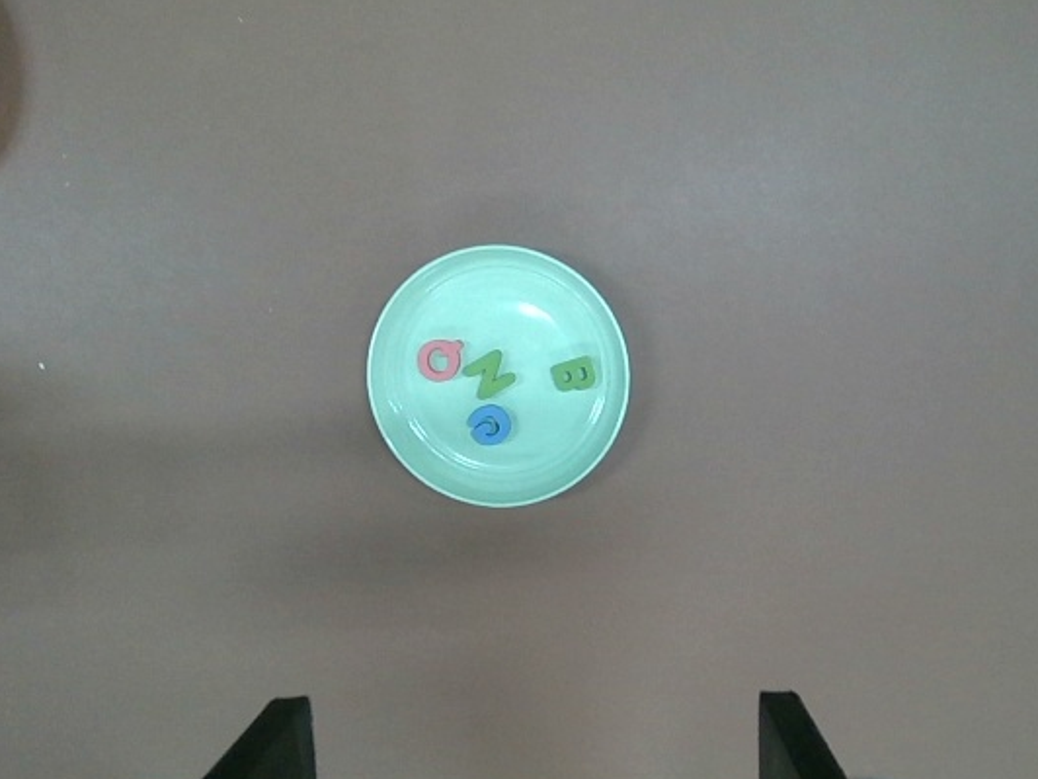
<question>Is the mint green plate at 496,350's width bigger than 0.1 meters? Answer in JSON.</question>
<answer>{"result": true}</answer>
